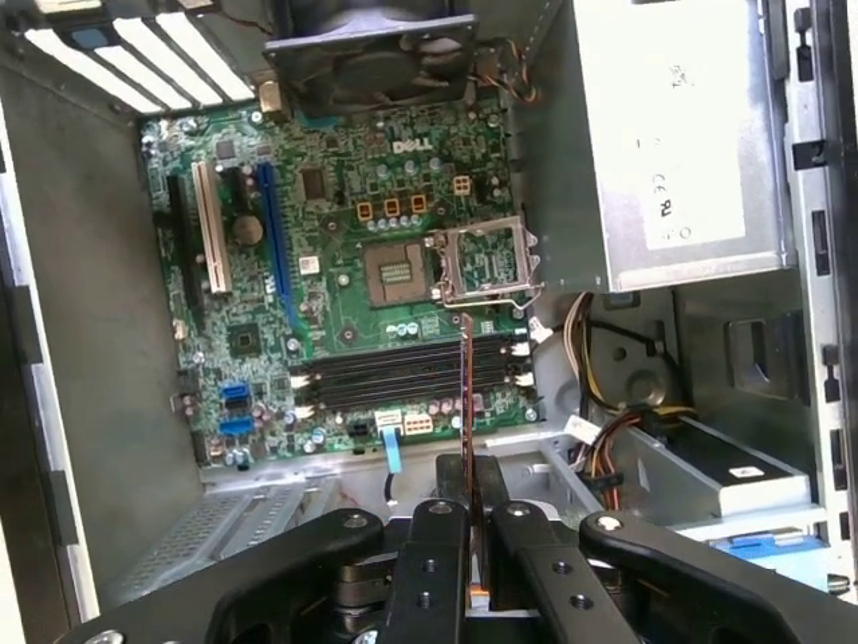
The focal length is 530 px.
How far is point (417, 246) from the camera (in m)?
0.36
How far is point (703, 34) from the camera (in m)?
0.22
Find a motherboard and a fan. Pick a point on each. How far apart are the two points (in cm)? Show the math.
Motherboard: pixel (331, 247), depth ≈ 36.4 cm
Fan: pixel (350, 57), depth ≈ 23.9 cm
Offset in the image plane ≈ 7.5 cm
Depth offset = 36.4 − 23.9 = 12.5 cm
Straight-line distance = √(offset in the image plane² + depth offset²) = √(7.5² + 12.5²) = 14.6 cm
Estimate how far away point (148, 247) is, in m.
0.35
